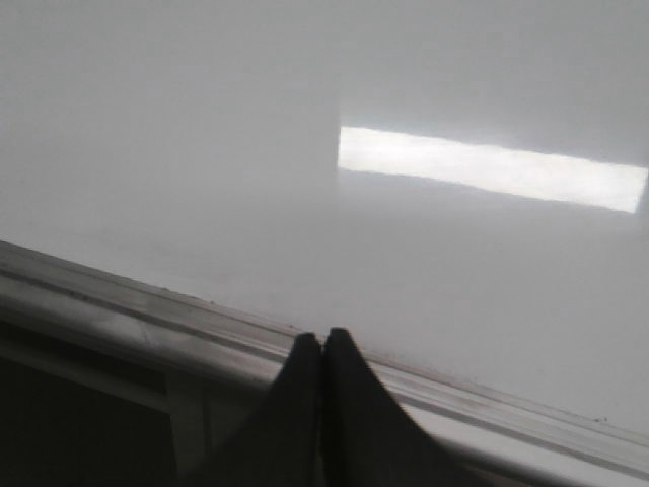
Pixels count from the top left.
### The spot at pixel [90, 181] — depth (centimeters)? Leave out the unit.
23.0

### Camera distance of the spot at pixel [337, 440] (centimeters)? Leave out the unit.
8.4

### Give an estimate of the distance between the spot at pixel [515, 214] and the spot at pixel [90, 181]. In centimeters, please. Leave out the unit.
19.1

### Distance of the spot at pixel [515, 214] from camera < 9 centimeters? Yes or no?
No

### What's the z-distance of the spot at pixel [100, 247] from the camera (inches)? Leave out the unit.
8.6

